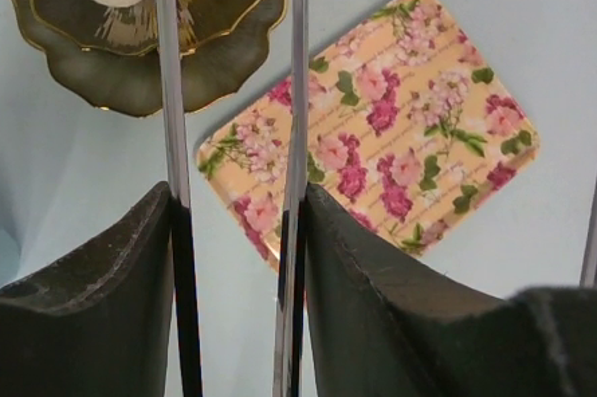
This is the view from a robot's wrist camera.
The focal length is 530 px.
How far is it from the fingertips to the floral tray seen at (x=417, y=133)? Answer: 412 mm
